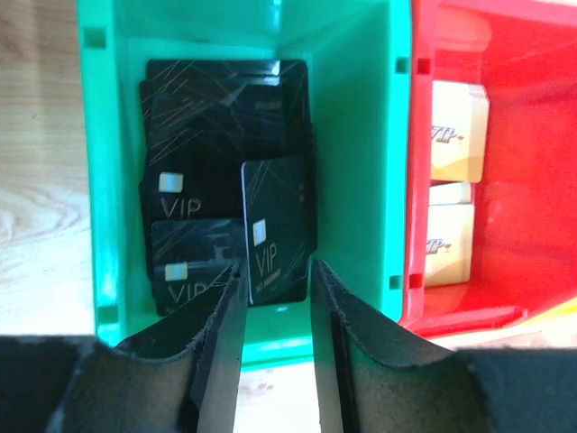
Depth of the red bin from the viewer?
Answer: 209 millimetres.
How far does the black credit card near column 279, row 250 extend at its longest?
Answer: 80 millimetres.
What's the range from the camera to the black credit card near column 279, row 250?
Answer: 208 millimetres.
